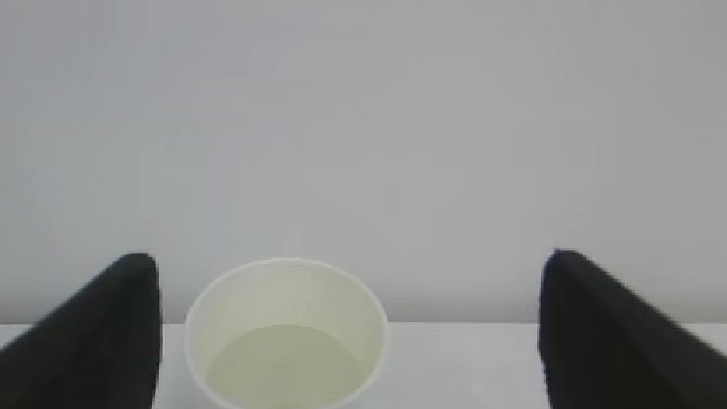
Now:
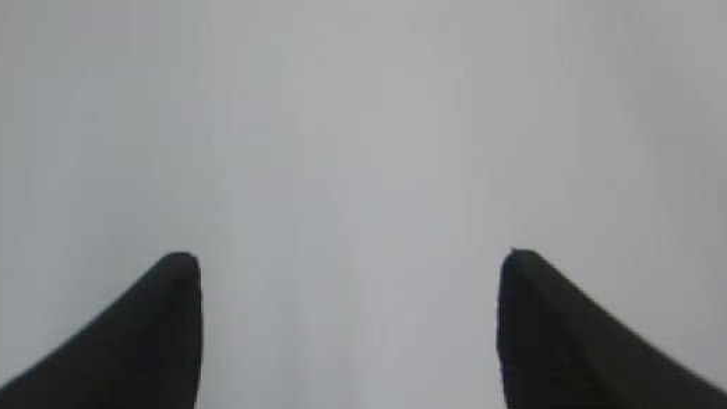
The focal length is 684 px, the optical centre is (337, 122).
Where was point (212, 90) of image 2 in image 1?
out of view
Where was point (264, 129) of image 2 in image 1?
out of view
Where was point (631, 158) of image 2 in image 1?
out of view
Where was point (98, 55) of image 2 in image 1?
out of view
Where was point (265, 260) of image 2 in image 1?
out of view
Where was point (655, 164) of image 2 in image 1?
out of view
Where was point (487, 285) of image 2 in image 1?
out of view
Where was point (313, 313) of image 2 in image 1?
out of view
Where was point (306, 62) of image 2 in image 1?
out of view
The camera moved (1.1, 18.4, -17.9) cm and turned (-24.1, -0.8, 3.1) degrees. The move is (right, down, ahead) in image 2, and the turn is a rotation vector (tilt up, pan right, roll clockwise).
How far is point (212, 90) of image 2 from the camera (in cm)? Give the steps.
Same point in image 1: out of view, so can't triangulate
Depth ≈ 45.6 cm
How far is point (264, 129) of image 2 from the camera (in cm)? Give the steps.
Same point in image 1: out of view, so can't triangulate
Depth ≈ 43.7 cm
